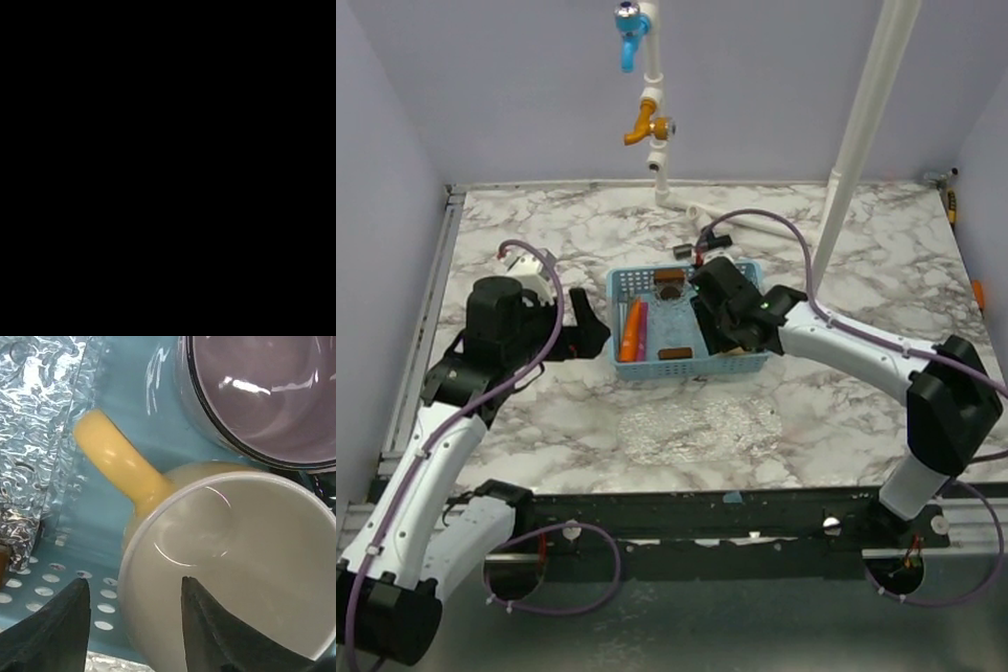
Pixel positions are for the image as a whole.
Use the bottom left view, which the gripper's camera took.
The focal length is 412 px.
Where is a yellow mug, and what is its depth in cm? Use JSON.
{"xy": [231, 563], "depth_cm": 18.8}
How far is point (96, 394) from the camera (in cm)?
22.1
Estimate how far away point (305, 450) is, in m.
0.157
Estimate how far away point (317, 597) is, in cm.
15.0
